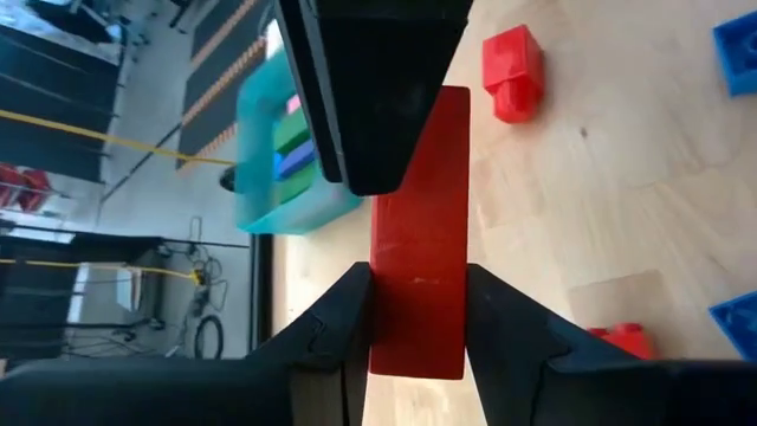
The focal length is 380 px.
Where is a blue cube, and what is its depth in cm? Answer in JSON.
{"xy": [735, 34], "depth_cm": 18.8}
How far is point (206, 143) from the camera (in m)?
2.786
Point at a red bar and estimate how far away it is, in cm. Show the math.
Pixel: (419, 241)
Opposite edges: (372, 230), (467, 233)
Size in pixels = sqrt((467 - 372)^2 + (233 - 230)^2) = 95 px
Actual size ≈ 2.3 cm
Depth = focal length * actual size / size in pixels = 380 * 2.3 / 95 = 9.2 cm
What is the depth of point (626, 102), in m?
0.229
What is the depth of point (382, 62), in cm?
6.7
